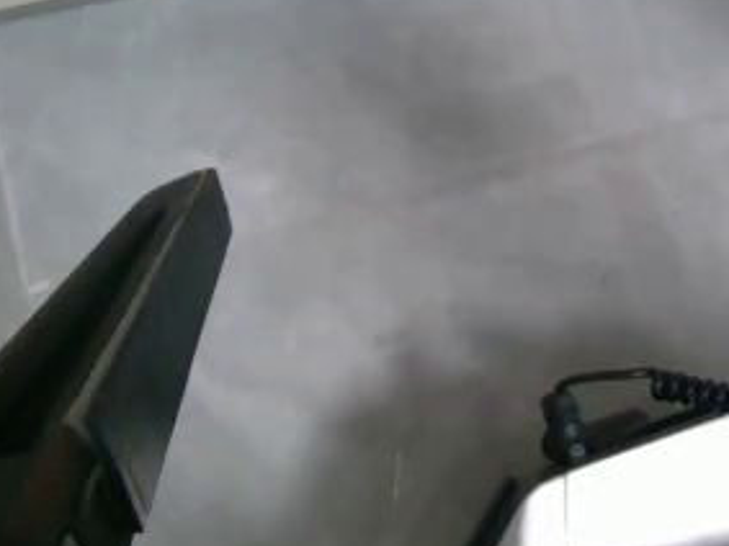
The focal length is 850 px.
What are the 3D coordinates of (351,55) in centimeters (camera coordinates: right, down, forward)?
(-1.0, -20.9, 80.8)

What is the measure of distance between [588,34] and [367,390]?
416 mm

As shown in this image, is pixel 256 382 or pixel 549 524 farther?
pixel 256 382

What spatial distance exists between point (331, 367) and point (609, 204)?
1.006 ft

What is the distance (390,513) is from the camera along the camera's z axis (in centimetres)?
77.0

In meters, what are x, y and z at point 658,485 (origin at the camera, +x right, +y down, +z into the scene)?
(0.193, 0.140, 0.539)

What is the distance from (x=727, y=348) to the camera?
786 mm

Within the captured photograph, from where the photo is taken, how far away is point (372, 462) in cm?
77.0

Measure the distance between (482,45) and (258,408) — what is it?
1.329 feet

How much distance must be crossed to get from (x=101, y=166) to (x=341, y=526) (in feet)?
1.269

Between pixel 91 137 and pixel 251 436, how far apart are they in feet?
0.995

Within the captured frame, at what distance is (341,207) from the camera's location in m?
0.792

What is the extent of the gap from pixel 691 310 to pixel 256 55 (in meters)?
0.483

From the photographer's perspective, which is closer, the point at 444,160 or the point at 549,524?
the point at 549,524

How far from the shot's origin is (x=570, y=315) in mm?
786

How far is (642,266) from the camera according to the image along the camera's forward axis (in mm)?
791

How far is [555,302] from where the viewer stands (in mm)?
787

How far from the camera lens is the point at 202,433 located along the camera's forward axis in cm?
77.1

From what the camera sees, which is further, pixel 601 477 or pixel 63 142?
pixel 63 142

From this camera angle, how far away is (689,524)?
54.4cm

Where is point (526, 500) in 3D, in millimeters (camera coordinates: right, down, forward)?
(107, 149, 549)
